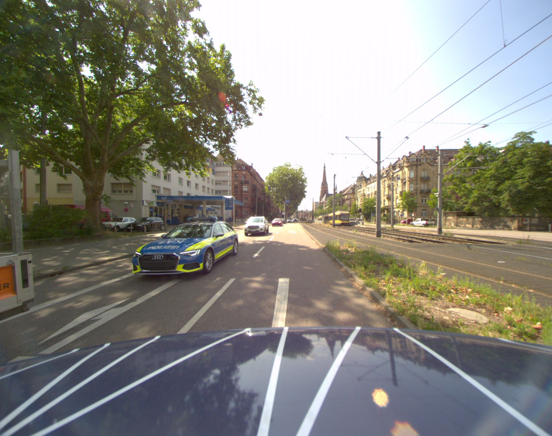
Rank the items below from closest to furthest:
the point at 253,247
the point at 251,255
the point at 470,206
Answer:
the point at 251,255, the point at 253,247, the point at 470,206

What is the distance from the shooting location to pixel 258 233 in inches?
719

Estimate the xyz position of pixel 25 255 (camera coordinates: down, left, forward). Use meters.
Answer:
(1.54, 10.09, 9.14)

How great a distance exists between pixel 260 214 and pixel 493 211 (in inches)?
1960

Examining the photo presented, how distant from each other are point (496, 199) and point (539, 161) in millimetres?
5461

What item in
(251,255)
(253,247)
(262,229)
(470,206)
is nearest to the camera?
(251,255)

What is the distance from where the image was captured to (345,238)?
15049 mm

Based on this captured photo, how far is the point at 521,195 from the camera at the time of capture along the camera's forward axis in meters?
23.3

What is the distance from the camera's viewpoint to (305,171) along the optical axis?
76.7 m

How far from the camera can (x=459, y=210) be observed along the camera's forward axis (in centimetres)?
3559

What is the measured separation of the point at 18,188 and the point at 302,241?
49155 millimetres

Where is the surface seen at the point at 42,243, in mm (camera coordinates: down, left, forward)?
(1213, 11150, 10795)

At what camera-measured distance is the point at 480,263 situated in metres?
6.72

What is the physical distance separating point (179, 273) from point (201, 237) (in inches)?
147

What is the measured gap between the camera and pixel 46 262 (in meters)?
8.22

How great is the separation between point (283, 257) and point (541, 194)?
125 ft

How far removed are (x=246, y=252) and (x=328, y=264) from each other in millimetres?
4407

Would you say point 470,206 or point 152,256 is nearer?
point 152,256

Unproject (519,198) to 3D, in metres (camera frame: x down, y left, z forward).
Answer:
(-2.34, -28.60, 23.73)

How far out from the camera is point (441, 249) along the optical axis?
9.53 meters

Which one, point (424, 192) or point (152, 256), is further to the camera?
point (424, 192)

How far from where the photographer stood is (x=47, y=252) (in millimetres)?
10097

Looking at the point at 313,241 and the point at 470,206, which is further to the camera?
the point at 470,206
